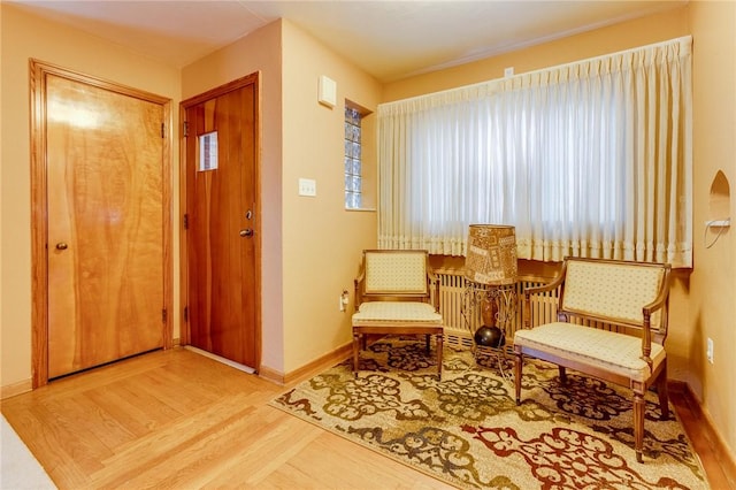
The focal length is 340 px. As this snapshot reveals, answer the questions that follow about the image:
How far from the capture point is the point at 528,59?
2.68 m

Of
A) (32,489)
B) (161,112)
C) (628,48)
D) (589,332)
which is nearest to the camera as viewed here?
(32,489)

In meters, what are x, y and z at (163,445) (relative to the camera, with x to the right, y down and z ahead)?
(-1.00, 0.98, 1.67)

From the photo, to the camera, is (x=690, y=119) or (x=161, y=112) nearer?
(x=690, y=119)

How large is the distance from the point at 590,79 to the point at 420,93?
4.48 feet

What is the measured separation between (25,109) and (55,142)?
22 cm

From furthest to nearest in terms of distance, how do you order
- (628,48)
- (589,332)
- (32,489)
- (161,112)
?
(161,112) → (628,48) → (589,332) → (32,489)

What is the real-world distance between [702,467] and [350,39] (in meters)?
3.17

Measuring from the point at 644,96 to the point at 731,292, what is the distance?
4.48ft

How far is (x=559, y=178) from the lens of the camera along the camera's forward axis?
248 cm

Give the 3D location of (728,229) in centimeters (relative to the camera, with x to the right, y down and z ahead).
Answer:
(162, -7, 153)

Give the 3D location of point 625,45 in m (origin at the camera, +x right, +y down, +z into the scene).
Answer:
(1.76, -1.37, 2.34)

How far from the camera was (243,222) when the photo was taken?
102 inches

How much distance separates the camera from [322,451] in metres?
1.63

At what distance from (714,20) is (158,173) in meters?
3.70

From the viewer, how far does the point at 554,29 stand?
2.45m

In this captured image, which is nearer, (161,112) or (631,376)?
(631,376)

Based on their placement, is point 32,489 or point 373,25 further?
point 373,25

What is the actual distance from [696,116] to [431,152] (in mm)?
1703

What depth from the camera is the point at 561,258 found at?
2.49 metres

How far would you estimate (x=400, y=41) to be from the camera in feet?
8.59

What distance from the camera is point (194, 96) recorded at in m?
2.87

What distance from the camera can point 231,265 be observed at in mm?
2670
